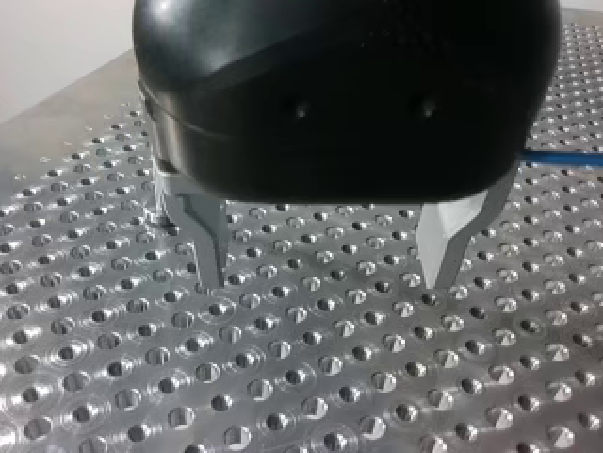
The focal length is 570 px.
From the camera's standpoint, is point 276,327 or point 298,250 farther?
point 298,250

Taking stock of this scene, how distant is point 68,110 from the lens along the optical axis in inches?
14.14

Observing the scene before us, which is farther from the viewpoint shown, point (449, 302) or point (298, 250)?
point (298, 250)

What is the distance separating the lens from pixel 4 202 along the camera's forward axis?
10.82 inches

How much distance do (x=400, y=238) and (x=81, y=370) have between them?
0.508ft

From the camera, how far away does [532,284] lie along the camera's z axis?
10.14 inches

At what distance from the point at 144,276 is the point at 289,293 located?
2.45 inches

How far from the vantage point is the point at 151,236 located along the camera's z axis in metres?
0.265

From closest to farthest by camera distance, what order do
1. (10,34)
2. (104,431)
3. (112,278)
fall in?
1. (104,431)
2. (112,278)
3. (10,34)

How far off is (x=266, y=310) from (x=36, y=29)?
56.99 inches

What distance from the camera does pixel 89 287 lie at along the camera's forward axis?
0.767 ft

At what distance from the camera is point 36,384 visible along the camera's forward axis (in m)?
0.194

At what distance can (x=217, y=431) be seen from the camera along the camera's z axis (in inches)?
7.29

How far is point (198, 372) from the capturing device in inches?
8.05

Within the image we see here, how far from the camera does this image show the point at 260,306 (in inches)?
9.15

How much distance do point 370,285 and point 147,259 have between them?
99 mm

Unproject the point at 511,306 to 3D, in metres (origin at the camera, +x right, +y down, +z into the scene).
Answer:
(0.089, 0.034, 0.246)

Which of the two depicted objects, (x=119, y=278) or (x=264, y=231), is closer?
(x=119, y=278)

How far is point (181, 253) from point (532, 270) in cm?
16.2

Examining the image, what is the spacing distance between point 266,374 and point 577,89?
36.2 centimetres

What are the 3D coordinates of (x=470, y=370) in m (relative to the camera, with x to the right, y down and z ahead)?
(0.063, 0.054, 0.215)

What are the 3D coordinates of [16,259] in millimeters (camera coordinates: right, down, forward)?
(-123, 14, 243)

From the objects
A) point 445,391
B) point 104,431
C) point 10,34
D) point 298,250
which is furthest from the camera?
point 10,34
